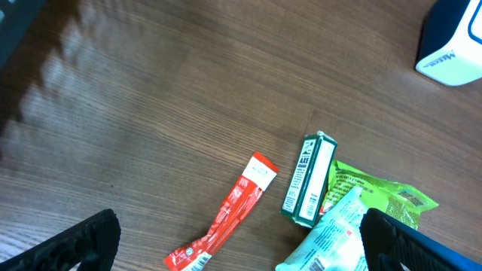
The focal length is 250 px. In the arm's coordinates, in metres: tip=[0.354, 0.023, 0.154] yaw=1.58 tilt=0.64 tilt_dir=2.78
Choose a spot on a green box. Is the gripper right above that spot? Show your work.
Green box: at (309, 184)
Where the gripper would land: (198, 189)
Error right in the picture ≈ 0.109 m
Error up in the picture ≈ 0.006 m
Picture right, in the arm's axes = (cos(yaw), sin(yaw)) = (cos(1.58), sin(1.58)) = (-0.009, 1.000)
Picture up, in the arm's axes = (-sin(yaw), cos(yaw)) = (-1.000, -0.009)
Move = error right · picture right + error up · picture up = 0.109 · (-0.009, 1.000) + 0.006 · (-1.000, -0.009) = (-0.007, 0.109) m
Goal = tip + move = (0.354, 0.023) + (-0.007, 0.109) = (0.347, 0.132) m
Length of the move = √((-0.007)² + 0.109²) = 0.109 m
Lined up (within 0.02 m)? 0.109 ≥ 0.02, so no
